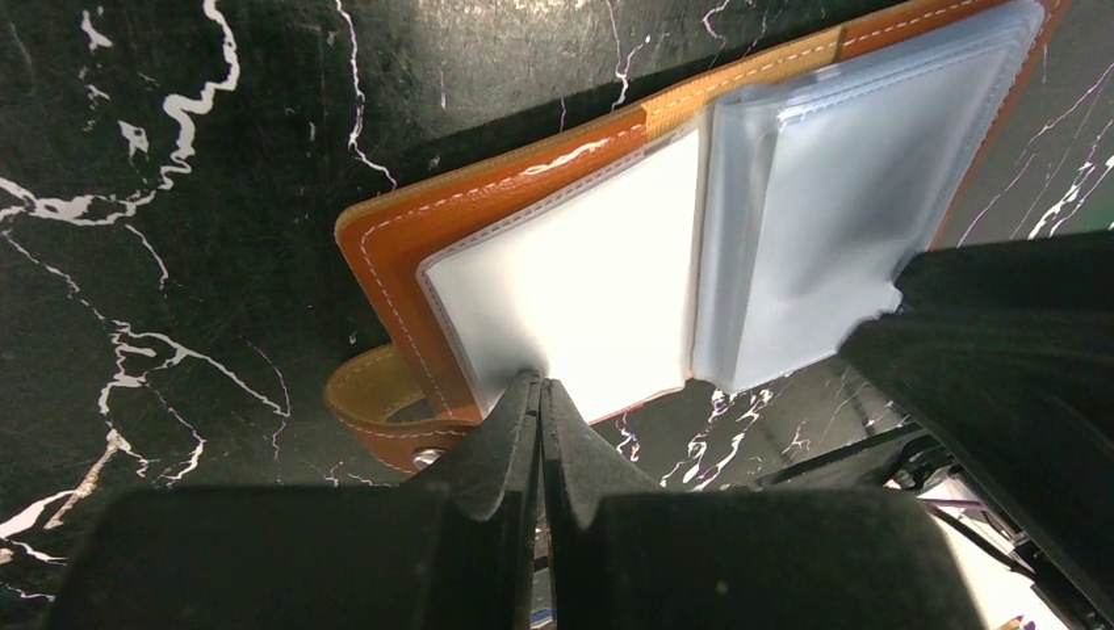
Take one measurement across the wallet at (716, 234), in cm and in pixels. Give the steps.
Physical size ≈ 16.5 cm
Endpoints: (328, 382), (992, 129)
Size in pixels = √((992 − 328)² + (382 − 129)²) = 711 px
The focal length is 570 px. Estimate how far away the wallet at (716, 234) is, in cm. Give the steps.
Distance from the camera = focal length × physical size ÷ size in pixels = 570 × 16.5 ÷ 711 = 13.2 cm
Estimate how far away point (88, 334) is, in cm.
9.7
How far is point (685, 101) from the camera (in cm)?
10.5
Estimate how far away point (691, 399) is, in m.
0.201
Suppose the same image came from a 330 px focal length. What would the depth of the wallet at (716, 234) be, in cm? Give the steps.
Distance from the camera = focal length × physical size ÷ size in pixels = 330 × 16.5 ÷ 711 = 7.7 cm
